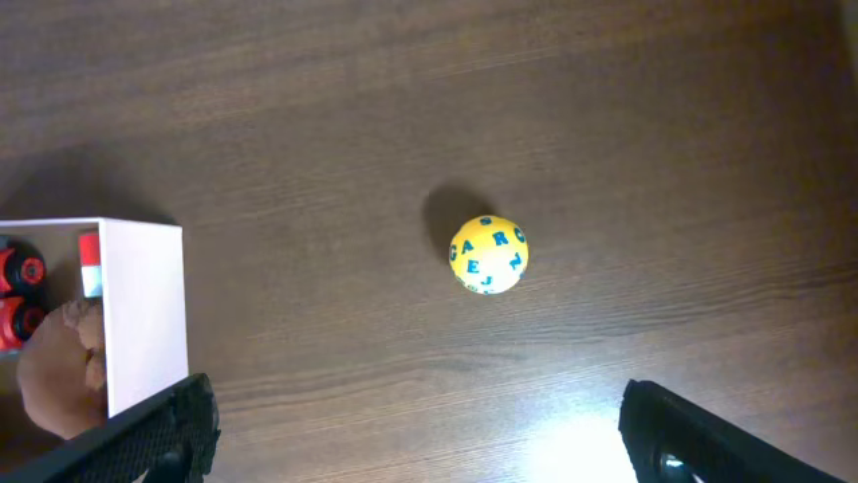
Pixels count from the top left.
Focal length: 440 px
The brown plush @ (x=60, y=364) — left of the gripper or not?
Yep
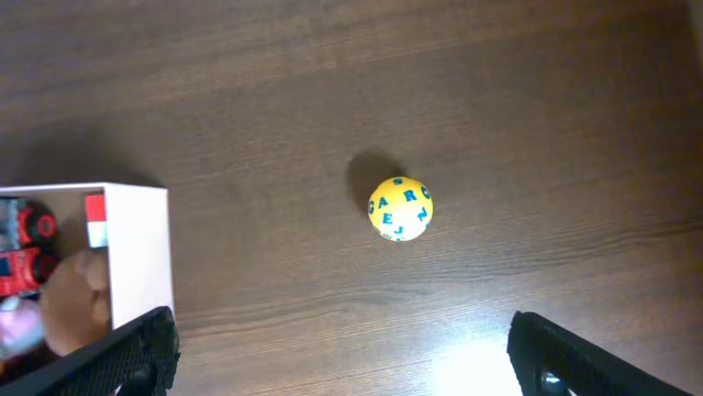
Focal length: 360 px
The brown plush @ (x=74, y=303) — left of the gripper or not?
Yep
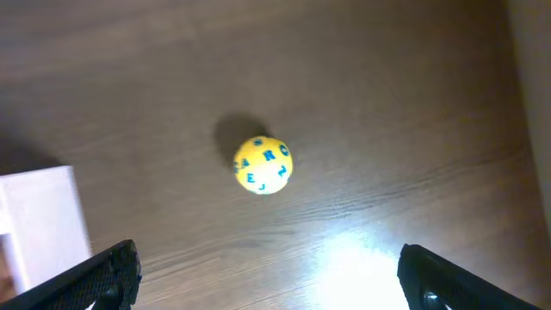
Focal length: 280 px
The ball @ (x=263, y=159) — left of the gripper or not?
Yep
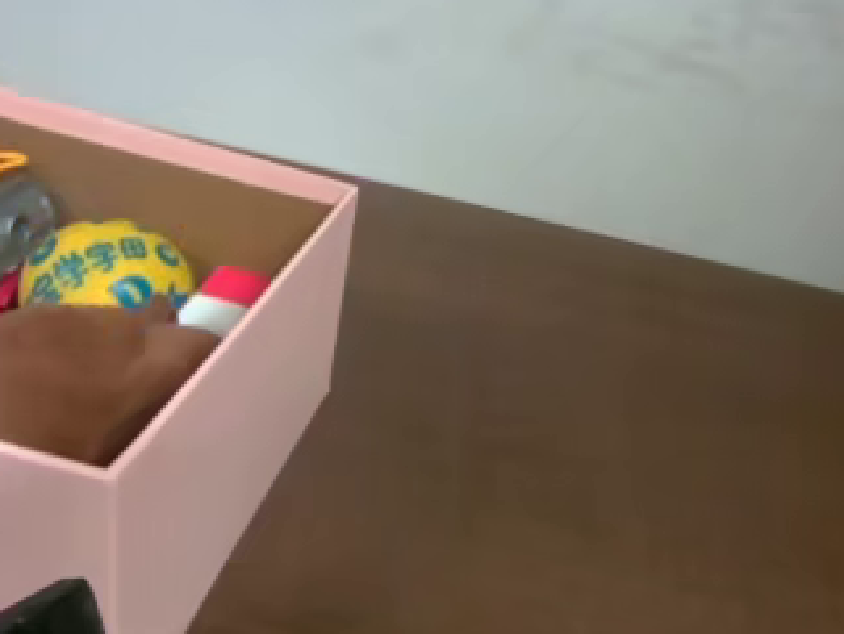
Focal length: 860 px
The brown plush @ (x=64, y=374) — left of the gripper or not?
Yep
